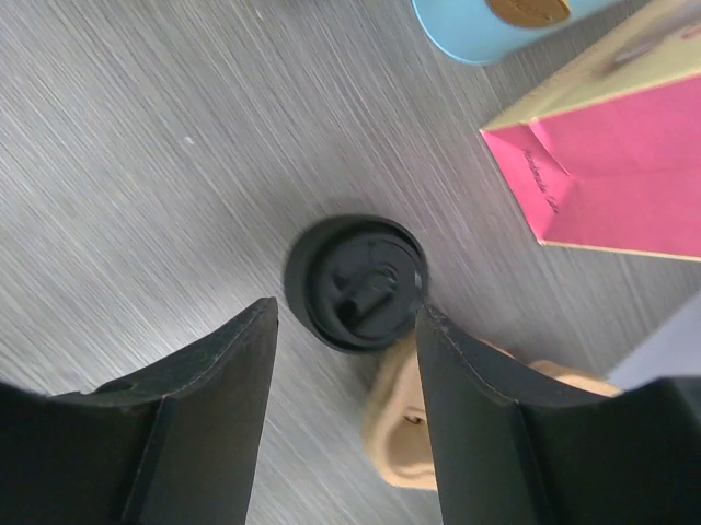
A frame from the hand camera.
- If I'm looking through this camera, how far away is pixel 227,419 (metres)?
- About 0.090 m
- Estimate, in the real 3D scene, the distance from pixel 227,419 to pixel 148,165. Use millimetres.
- About 217 mm
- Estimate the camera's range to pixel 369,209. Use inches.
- About 12.2 in
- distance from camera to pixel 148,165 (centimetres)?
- About 26.1 cm
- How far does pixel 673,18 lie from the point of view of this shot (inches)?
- About 10.0 in
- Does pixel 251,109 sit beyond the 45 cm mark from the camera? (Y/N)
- N
